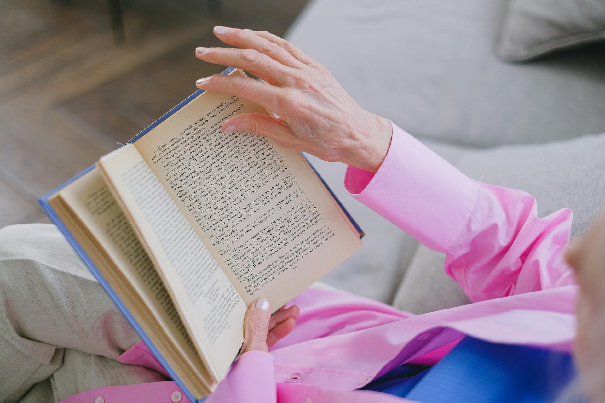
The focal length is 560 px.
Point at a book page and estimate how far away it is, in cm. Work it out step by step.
Pixel: (248, 201)
Edges: (170, 117), (320, 275)
Apparent size = sqrt((320 - 170)^2 + (275 - 117)^2) = 218 px
Actual size: about 19.8 cm
Distance = focal length * actual size / apparent size = 560 * 19.8 / 218 = 50.9 cm
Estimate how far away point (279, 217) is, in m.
0.52
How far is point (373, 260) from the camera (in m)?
0.75
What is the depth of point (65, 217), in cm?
42.8
